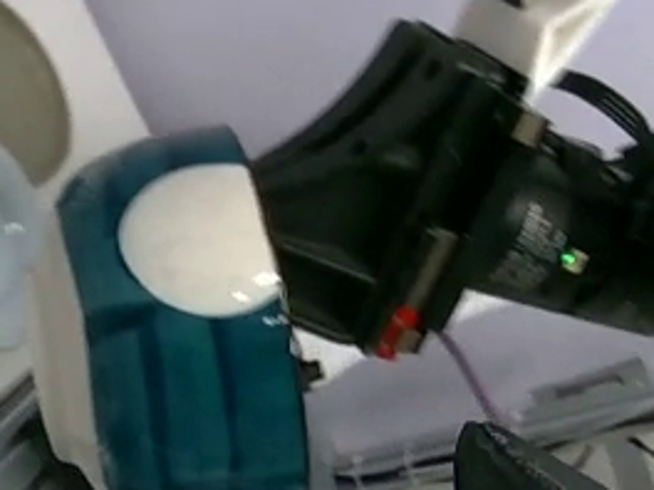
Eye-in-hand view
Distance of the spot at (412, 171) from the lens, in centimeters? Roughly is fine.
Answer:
Estimated at 31 cm.
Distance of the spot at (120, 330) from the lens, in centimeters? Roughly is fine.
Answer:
Estimated at 21 cm.
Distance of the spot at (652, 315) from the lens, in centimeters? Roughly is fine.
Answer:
Estimated at 36 cm.
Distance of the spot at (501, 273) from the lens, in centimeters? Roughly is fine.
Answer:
Estimated at 33 cm.
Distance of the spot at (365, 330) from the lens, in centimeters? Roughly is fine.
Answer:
Estimated at 32 cm.
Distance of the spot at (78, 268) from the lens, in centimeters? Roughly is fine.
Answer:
Estimated at 22 cm.
